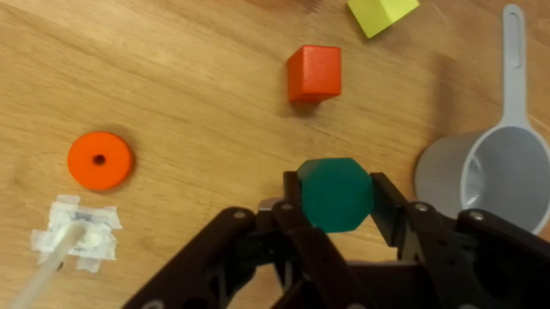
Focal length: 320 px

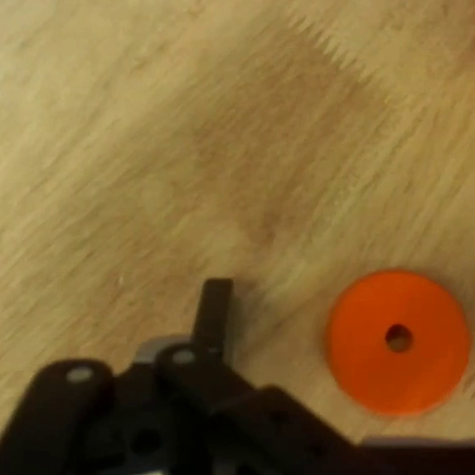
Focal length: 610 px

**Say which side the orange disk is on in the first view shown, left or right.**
left

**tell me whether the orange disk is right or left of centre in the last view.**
right

